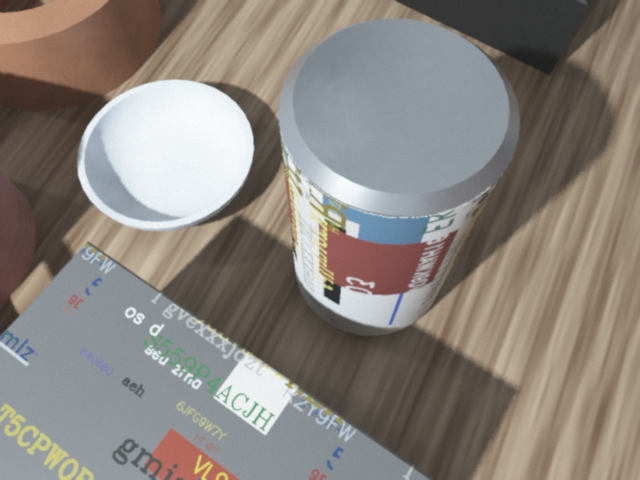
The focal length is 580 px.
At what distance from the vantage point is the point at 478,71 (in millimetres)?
160

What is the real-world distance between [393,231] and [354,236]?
13mm

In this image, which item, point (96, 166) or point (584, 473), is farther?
point (96, 166)

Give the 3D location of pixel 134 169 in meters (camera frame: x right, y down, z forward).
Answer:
(-0.091, -0.035, 0.284)

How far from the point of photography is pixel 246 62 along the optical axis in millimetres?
317

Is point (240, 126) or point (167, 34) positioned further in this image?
point (167, 34)

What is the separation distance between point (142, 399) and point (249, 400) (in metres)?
0.032

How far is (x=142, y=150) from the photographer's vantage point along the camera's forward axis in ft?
0.947

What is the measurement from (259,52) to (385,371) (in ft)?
0.609

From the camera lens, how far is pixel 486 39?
1.042ft

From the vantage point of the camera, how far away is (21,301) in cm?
26.0

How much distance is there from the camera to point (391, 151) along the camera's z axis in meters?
0.149

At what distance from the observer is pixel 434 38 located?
0.540 ft

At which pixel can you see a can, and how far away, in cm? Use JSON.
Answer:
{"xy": [389, 165], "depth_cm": 14.7}

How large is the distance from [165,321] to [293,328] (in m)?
0.082

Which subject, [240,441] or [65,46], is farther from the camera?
[65,46]

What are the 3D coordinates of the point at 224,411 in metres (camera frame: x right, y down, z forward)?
(-0.028, 0.051, 0.171)

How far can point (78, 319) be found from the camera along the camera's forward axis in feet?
0.600
